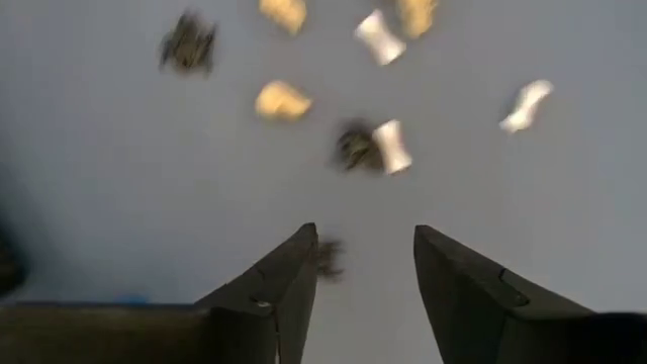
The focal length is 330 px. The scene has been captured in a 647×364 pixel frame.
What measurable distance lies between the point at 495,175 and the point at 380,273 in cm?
8.2

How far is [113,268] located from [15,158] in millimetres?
76

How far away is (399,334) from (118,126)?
0.19 meters

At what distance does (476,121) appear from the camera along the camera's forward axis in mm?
174

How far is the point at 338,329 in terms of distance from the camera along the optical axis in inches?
7.17

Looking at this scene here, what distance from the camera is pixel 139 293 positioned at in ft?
0.58

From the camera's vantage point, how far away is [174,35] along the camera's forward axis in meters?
0.17

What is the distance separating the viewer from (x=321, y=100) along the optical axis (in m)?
0.17

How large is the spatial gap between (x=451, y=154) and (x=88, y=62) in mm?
195

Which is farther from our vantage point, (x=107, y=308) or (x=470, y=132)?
(x=470, y=132)

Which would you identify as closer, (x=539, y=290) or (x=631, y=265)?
(x=539, y=290)

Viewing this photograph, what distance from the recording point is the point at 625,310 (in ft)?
0.61

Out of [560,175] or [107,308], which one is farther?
[560,175]

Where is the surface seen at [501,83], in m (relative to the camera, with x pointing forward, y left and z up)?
(0.173, -0.093, 0.054)

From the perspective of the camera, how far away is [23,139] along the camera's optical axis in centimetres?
16.8

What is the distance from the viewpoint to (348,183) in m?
0.17

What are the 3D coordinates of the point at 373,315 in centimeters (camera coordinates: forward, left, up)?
(18.2, -2.6, -7.3)
